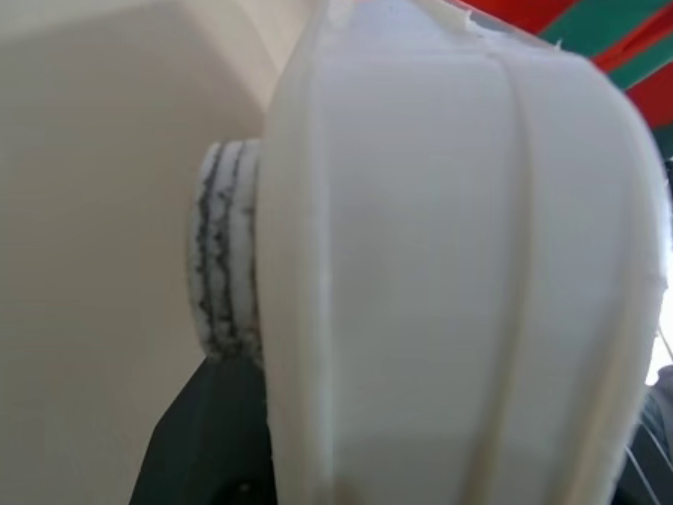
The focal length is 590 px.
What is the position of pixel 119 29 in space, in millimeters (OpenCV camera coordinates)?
(-50, -52, 136)

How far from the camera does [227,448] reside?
6.3 centimetres

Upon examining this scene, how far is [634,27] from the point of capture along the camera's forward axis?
1.123 feet

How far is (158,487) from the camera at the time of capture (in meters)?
0.062

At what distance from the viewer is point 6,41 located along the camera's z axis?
0.109m

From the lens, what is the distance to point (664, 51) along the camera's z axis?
0.341 meters

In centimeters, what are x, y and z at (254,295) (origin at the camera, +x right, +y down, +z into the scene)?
(-0.8, 0.4, 5.8)

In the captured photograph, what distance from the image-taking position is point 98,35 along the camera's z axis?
0.129 metres

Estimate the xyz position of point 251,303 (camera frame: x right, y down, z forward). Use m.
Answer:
(-0.008, 0.005, 0.058)

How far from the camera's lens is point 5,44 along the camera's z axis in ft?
0.357

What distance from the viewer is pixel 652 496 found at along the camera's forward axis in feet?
0.206

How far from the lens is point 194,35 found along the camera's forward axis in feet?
0.527
